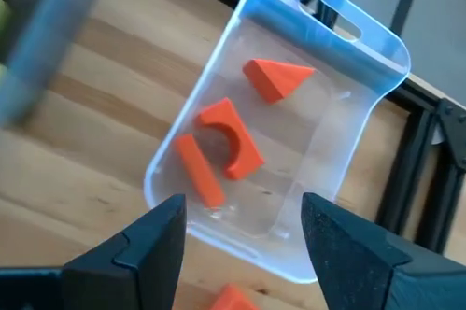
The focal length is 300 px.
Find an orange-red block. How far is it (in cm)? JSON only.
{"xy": [275, 77], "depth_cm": 25.2}
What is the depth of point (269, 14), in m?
0.273
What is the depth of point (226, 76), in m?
0.275
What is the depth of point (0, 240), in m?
0.221
